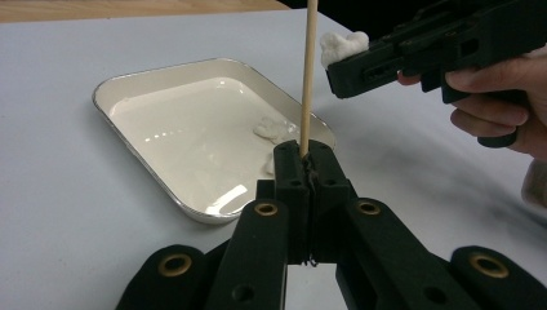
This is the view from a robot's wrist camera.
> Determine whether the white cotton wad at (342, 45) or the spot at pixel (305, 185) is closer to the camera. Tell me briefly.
Pretty sure it's the spot at pixel (305, 185).
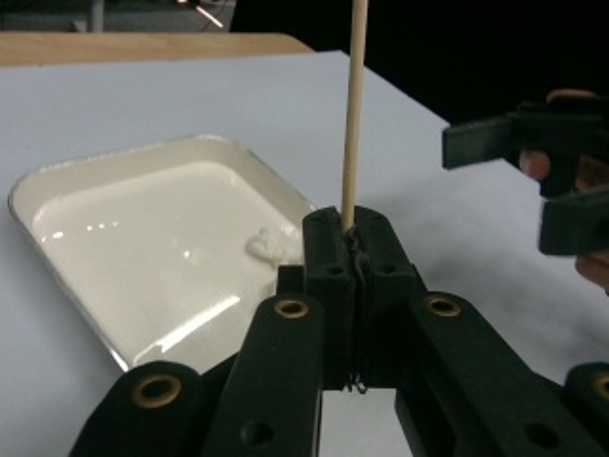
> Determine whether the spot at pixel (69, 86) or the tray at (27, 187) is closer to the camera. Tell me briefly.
Pretty sure it's the tray at (27, 187).
